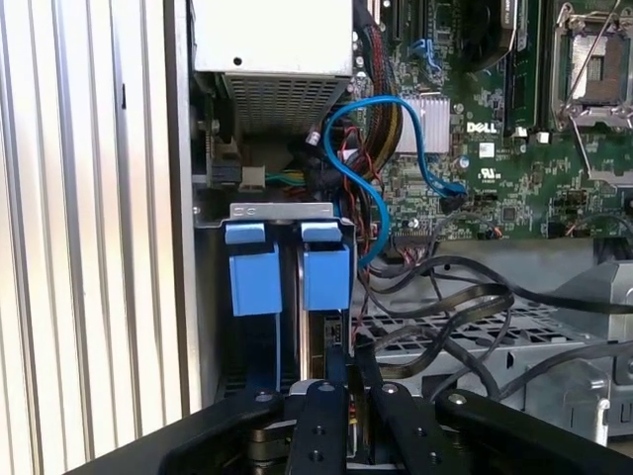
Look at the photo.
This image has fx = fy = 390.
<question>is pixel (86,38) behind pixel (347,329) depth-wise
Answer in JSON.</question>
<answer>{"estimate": true}</answer>
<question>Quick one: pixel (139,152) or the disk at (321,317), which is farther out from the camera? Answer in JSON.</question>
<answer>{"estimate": "pixel (139,152)"}</answer>
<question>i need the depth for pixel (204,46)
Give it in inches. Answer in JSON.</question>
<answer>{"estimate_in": 5.8}</answer>
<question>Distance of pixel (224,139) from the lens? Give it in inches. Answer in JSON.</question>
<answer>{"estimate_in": 7.4}</answer>
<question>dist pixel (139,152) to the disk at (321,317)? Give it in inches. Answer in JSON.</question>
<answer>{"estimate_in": 8.5}</answer>
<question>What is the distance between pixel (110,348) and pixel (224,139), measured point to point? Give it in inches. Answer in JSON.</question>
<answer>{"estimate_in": 8.6}</answer>
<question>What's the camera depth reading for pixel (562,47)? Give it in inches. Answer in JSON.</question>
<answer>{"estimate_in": 12.6}</answer>
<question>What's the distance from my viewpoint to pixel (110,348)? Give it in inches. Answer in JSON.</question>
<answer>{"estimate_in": 12.2}</answer>
